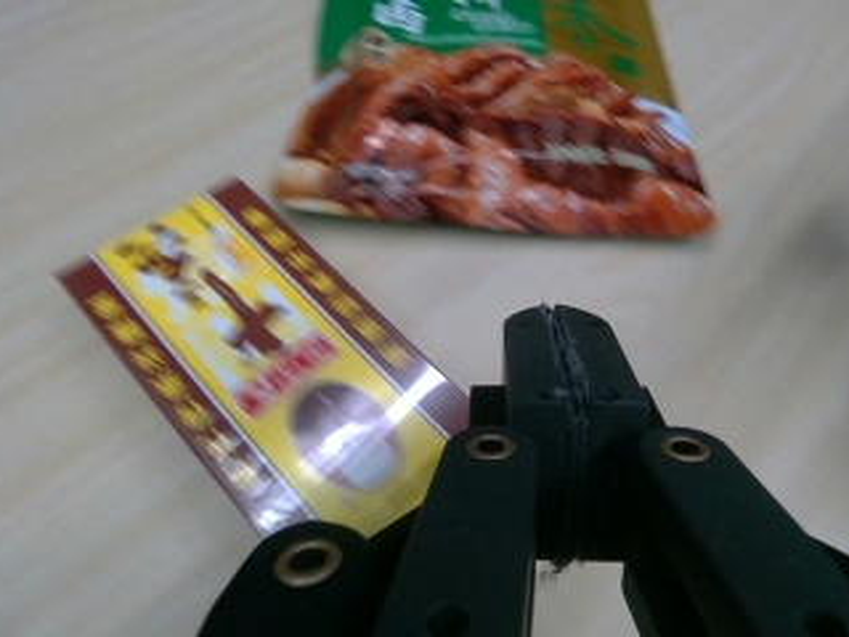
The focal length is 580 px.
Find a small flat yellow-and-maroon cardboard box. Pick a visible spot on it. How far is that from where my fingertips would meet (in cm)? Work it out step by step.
Where the fingertips would meet: at (550, 356), depth ≈ 11.4 cm
Small flat yellow-and-maroon cardboard box: at (250, 367), depth ≈ 15.1 cm
Ahead = object depth − fingertip depth = 15.1 − 11.4 = 3.7 cm
Right of the fingertips ≈ -7.6 cm
Down from the fingertips ≈ 0.5 cm
Total distance = √(ahead² + right² + down²) = √(3.7² + (-7.6)² + 0.5²) = 8.5 cm
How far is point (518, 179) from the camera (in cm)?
21.5
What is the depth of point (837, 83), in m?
0.278
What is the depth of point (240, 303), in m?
0.161
